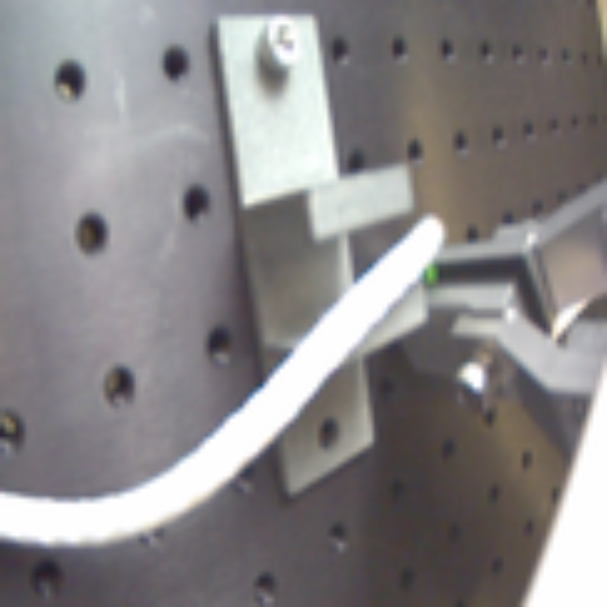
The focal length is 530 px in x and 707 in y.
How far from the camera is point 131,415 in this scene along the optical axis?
108 mm

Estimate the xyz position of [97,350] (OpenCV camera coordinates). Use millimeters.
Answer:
(-43, 7, 103)

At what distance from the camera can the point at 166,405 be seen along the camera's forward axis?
0.113 meters

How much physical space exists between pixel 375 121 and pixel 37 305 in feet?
0.330

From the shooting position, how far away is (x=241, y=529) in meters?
0.124

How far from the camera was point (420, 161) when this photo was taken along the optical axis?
0.162 m

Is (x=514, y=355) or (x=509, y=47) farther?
(x=509, y=47)

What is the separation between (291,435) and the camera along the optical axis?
12.8 centimetres

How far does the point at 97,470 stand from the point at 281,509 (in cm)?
4.9

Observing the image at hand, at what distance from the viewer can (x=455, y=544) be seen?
0.576 ft

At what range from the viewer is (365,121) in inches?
5.80

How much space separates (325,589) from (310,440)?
36mm

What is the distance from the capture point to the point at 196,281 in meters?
0.117

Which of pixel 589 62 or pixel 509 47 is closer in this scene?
pixel 509 47

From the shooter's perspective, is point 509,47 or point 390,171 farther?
point 509,47

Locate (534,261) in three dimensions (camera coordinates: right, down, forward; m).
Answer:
(0.054, -0.007, 0.113)

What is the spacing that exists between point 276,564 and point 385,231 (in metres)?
0.077
